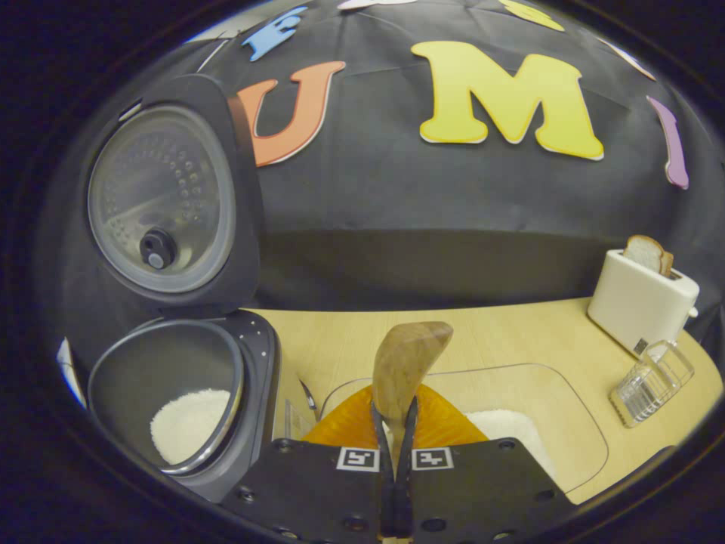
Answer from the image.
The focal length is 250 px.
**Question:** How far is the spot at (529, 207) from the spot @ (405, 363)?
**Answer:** Approximately 16.3 in

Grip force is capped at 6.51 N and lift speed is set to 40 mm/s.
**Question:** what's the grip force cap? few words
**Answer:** 6.51 N

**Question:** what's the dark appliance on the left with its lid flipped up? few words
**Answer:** A rice cooker

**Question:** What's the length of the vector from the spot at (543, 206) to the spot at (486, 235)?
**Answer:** Approximately 5.1 in

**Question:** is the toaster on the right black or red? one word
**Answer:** White

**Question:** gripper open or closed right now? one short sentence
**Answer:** The gripper is closed on a wooden handle.

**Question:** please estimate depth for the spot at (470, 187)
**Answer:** Approximately 14.9 in

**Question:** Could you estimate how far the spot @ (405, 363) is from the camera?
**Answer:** Approximately 3.9 in

